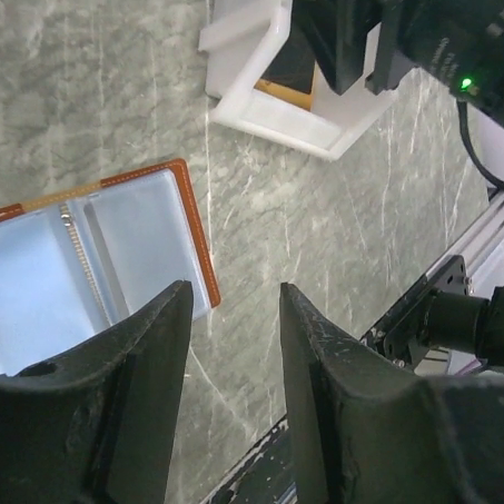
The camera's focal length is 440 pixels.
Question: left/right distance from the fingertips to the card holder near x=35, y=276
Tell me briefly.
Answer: 11.1 cm left, approximately.

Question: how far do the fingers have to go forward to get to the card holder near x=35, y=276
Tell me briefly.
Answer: Roughly 4.3 cm.

